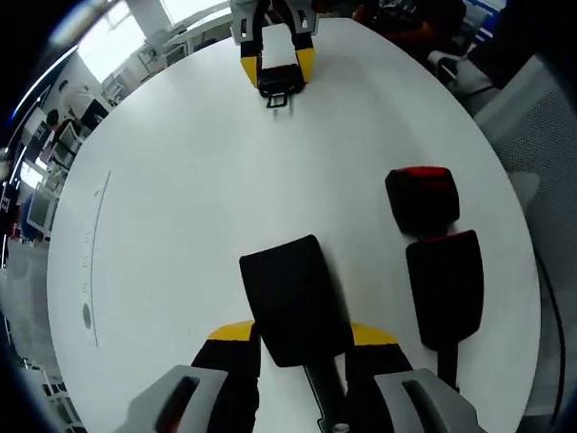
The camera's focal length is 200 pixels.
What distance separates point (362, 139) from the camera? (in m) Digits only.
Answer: 0.165
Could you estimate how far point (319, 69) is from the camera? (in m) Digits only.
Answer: 0.218
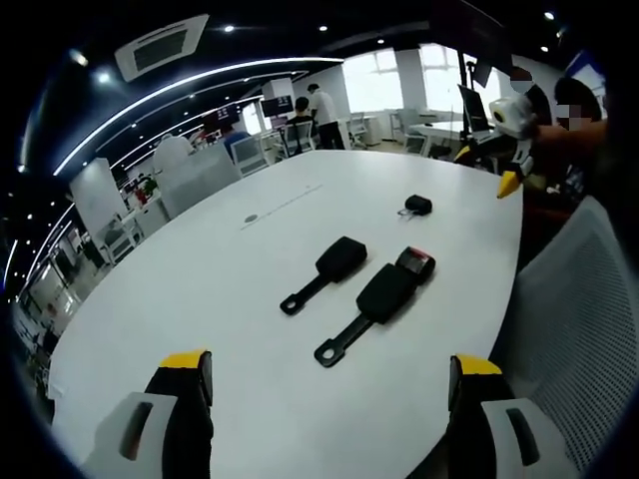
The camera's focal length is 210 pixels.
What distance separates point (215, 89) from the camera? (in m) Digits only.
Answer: 3.717
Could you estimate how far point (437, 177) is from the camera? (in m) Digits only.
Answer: 0.546
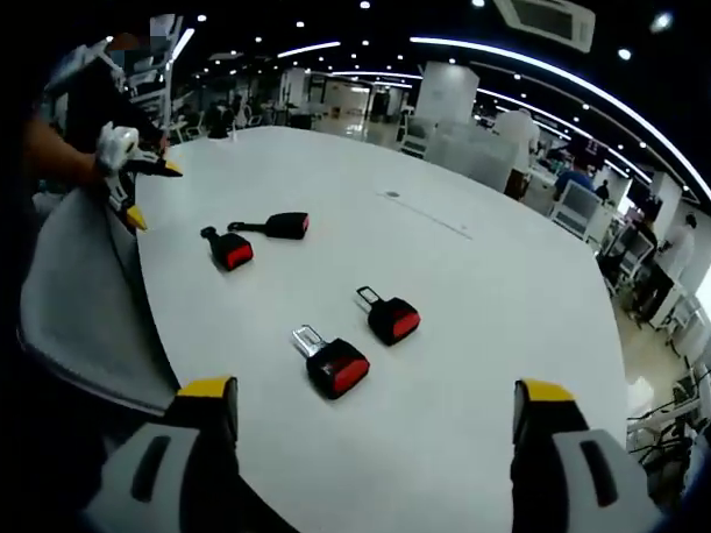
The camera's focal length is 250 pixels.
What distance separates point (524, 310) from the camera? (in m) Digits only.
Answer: 0.336
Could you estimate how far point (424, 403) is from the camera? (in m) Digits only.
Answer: 0.209
